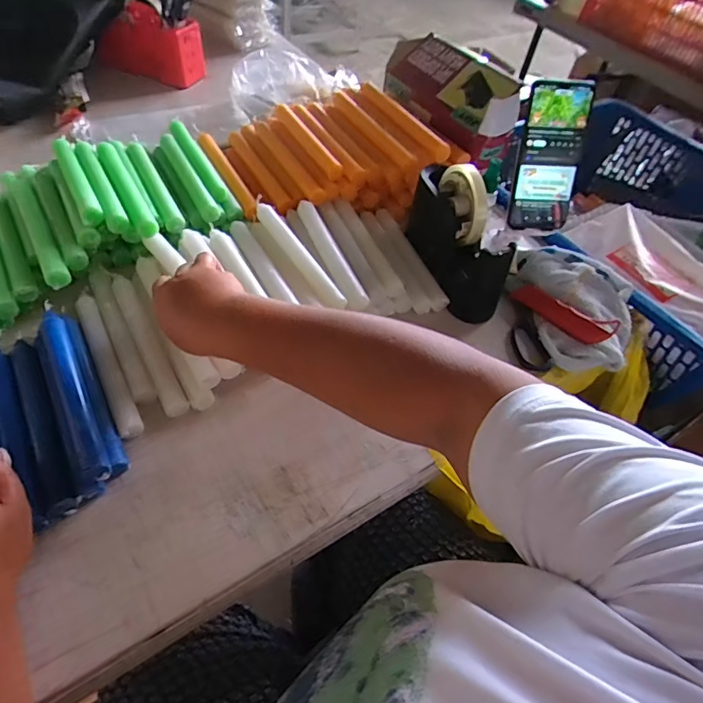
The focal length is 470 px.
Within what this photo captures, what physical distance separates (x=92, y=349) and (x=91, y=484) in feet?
0.515

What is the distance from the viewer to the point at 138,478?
42.2cm

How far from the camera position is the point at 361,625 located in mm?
296

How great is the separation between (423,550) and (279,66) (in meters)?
0.789

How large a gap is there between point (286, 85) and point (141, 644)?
0.814 metres

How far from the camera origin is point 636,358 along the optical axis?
1.976ft

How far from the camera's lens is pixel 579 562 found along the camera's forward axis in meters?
0.237

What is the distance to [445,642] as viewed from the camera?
0.790ft

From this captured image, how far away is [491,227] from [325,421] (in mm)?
397

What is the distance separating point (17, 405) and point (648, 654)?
0.504 meters

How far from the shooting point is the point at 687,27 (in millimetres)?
1209

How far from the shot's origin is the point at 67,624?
0.351 meters

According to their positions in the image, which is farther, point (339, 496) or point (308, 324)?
point (339, 496)

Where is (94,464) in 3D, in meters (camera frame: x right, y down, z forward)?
(-0.212, 0.093, 0.391)

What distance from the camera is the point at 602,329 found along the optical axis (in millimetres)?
539

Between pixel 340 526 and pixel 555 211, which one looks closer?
pixel 340 526

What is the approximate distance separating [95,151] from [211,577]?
1.802 ft

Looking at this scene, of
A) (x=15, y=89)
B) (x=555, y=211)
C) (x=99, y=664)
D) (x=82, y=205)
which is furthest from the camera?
(x=15, y=89)

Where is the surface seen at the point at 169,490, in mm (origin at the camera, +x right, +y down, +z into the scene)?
(-162, 123, 420)

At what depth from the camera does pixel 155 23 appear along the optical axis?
0.861 metres

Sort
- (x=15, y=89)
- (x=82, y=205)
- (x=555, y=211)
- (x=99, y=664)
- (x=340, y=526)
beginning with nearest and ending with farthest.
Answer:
(x=99, y=664), (x=340, y=526), (x=82, y=205), (x=555, y=211), (x=15, y=89)

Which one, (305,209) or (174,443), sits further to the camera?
(305,209)

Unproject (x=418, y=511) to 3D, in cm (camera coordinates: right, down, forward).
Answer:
(8.5, 20.1, 59.5)
